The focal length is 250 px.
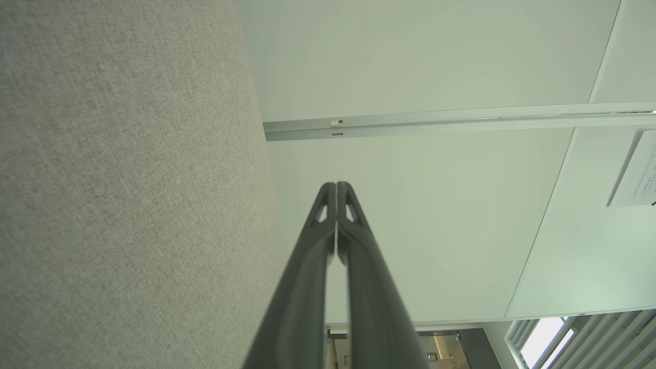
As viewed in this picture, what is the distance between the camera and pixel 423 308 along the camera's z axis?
107.7 cm

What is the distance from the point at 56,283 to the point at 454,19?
0.791 meters

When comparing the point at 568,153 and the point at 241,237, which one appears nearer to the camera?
the point at 241,237

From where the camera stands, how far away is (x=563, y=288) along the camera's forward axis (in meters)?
0.961

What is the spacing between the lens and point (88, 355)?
0.130 m

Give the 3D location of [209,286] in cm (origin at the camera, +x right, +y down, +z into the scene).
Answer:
(-11.4, 10.8, 23.9)

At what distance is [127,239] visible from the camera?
15.7cm

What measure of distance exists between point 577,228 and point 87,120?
123.9cm

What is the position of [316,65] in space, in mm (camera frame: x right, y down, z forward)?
(-29, -298, 677)

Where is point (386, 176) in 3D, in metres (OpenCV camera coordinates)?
(0.190, 0.000, 0.816)

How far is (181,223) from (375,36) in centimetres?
63.3

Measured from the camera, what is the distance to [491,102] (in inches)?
26.56

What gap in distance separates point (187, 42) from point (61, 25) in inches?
4.26

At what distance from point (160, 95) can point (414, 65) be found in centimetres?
63.4

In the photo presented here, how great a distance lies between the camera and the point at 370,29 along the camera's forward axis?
630 millimetres

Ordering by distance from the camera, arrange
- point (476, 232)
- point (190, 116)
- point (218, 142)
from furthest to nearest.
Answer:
point (476, 232) > point (218, 142) > point (190, 116)

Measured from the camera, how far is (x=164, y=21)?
191 mm

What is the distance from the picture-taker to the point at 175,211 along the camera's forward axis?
0.200 metres

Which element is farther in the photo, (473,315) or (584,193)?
(473,315)

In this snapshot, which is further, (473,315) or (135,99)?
(473,315)

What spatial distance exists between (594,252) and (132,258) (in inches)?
52.80

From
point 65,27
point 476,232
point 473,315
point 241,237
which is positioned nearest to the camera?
point 65,27

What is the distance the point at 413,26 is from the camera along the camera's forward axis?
0.619 meters
